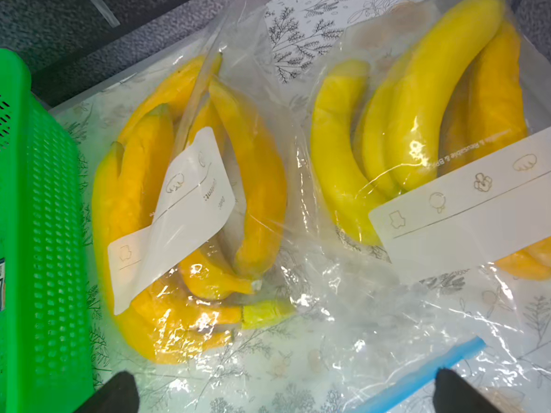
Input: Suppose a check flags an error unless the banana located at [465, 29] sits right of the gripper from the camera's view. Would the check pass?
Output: Yes.
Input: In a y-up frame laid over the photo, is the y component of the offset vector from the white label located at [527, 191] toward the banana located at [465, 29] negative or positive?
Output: Positive.
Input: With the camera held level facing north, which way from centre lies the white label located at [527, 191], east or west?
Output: East.
